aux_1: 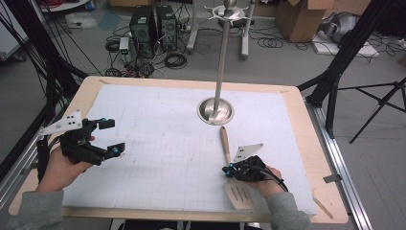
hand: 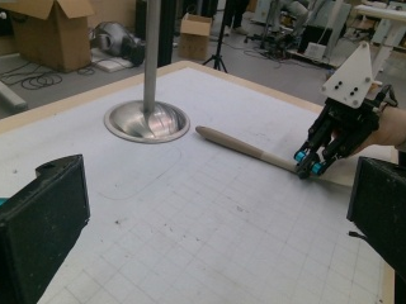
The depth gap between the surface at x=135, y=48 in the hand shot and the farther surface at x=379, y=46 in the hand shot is 4 ft.
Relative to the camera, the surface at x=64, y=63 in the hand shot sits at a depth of 7 ft.
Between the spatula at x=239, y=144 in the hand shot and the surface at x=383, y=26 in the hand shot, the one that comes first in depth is the spatula at x=239, y=144 in the hand shot.
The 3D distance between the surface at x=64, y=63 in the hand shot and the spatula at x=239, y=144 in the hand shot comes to 7 ft.
